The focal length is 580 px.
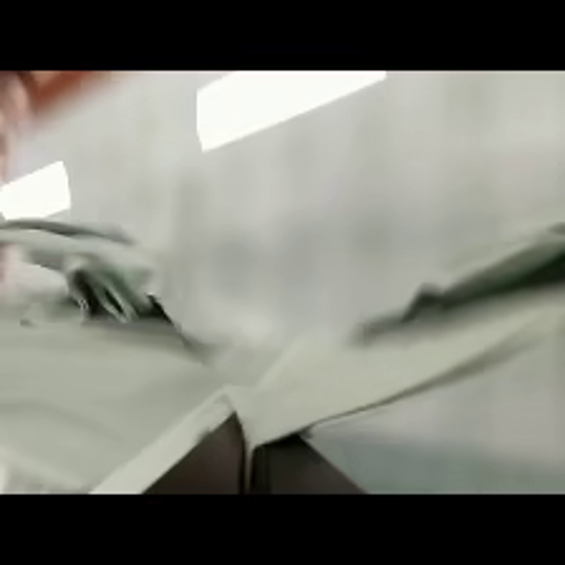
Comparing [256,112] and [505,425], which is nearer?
[505,425]

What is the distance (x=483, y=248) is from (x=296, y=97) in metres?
0.220

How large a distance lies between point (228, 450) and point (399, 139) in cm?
34.3

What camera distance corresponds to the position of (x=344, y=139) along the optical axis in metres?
0.469

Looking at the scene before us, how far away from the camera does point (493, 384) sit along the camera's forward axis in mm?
374

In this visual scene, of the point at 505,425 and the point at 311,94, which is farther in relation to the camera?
the point at 311,94

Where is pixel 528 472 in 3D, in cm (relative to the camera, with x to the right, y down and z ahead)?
(17.3, 9.7, 35.4)

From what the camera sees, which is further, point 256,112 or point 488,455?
point 256,112

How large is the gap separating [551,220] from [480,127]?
80 millimetres

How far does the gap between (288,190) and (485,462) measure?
10.77 inches

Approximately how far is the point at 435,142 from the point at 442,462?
222 mm

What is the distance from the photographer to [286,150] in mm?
514

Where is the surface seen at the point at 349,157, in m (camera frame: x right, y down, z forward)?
(0.084, -0.127, 0.465)

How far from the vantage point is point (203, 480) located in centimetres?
13.7

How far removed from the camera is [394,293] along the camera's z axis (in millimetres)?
429

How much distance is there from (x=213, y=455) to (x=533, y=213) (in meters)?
0.303

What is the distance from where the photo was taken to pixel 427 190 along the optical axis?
41.6cm

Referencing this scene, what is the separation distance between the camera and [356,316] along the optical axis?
44.8 centimetres

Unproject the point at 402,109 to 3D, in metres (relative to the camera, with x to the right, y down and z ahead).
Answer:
(0.117, -0.152, 0.429)

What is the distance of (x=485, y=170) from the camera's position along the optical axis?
38.6 centimetres

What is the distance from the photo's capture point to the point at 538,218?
0.363 meters
